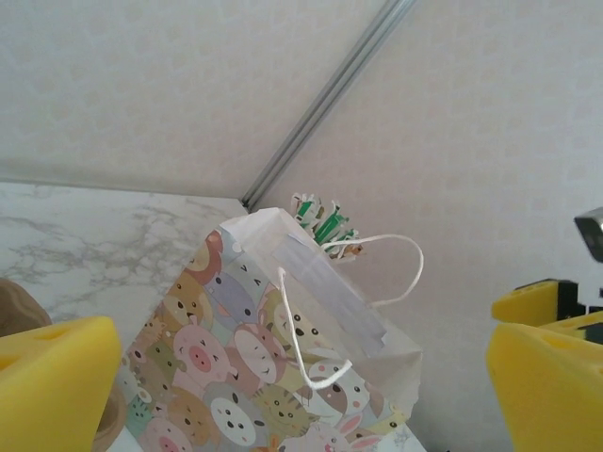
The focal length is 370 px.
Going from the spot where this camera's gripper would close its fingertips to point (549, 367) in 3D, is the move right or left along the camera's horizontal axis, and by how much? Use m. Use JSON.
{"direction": "right", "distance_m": 0.048}

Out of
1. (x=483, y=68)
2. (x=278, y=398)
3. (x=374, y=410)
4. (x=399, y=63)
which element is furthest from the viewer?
(x=399, y=63)

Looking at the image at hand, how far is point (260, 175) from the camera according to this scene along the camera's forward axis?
967 millimetres

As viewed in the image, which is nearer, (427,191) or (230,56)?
(230,56)

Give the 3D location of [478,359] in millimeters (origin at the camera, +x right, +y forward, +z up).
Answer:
(341, 701, -259)

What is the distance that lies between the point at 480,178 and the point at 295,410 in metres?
0.581

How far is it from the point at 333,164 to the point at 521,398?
817mm

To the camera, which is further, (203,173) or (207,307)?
(203,173)

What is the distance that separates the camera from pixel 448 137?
73.1 centimetres

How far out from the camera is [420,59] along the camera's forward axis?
2.490ft

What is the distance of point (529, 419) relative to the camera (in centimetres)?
7.9

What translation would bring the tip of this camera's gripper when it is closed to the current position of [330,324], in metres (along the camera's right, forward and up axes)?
(0.032, 0.304, -0.079)

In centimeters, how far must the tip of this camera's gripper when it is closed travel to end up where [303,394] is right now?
22.3

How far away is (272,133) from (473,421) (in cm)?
73.5

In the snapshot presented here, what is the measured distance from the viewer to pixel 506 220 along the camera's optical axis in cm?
67.4

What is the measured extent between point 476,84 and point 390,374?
0.587m

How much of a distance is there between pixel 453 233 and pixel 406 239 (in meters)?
0.091

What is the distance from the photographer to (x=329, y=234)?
62.1cm

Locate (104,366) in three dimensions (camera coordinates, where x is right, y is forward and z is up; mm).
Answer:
(-48, 89, -35)

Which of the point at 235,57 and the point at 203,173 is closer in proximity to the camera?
the point at 235,57

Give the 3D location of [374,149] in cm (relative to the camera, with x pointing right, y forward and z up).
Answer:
(16.5, 81.9, 16.7)

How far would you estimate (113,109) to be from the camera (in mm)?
578

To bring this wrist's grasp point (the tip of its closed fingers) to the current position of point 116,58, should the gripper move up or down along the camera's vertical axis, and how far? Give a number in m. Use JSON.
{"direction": "up", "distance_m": 0.265}

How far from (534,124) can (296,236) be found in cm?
52.7

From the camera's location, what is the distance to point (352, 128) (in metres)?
0.848

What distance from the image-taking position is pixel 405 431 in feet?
2.263

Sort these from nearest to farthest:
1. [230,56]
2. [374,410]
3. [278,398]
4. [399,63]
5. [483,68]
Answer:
[374,410] < [278,398] < [230,56] < [483,68] < [399,63]
